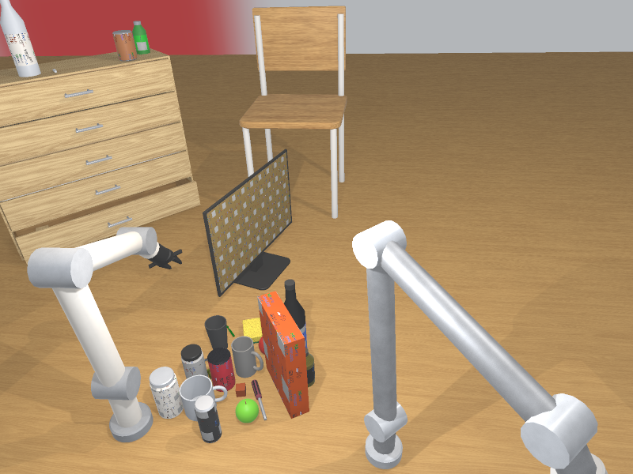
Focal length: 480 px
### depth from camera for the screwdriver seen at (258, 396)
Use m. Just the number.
1.36

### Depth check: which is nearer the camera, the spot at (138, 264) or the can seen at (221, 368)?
can seen at (221, 368)

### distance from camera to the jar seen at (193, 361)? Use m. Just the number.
1.32

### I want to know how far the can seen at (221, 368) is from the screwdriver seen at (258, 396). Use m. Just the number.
0.13

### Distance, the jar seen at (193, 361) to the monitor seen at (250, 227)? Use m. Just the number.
0.58

